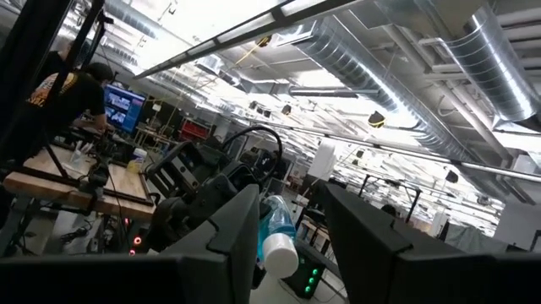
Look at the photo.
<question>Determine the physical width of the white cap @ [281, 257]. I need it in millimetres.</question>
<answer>21 millimetres or so.</answer>
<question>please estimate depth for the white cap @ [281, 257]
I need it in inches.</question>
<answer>Looks like 6.9 inches.</answer>
